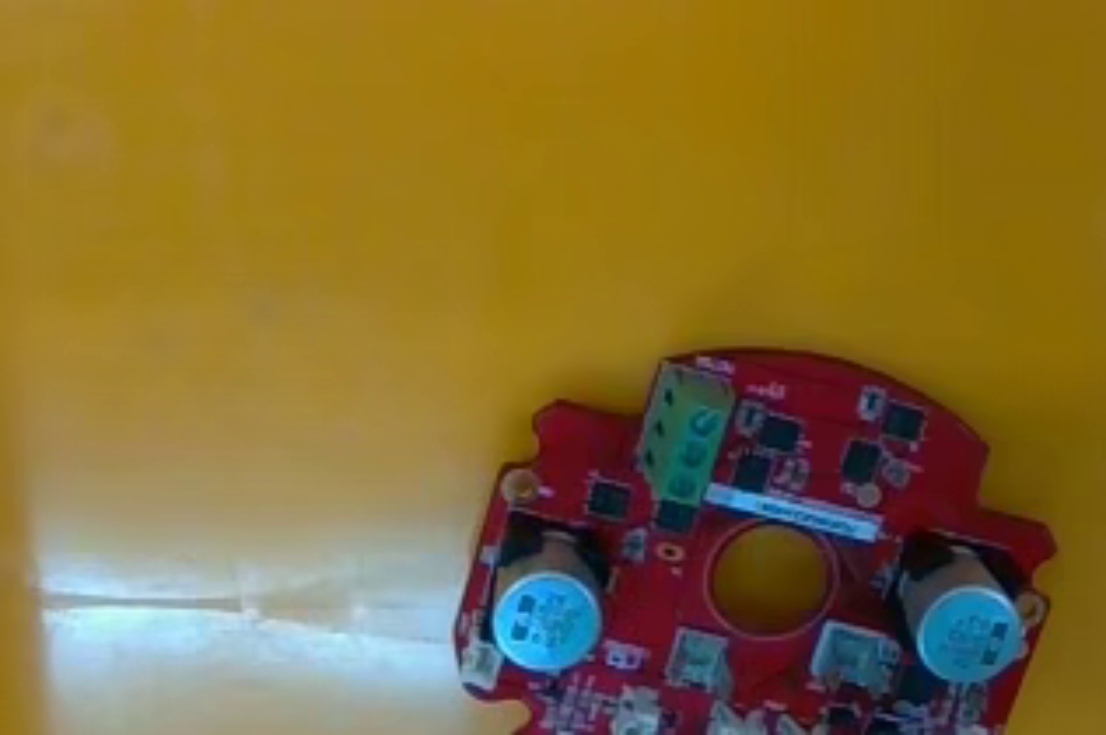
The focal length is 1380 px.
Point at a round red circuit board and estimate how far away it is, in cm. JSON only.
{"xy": [750, 614], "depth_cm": 22.2}
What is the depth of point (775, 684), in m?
0.220
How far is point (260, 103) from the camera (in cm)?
19.6
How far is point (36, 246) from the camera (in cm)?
20.4
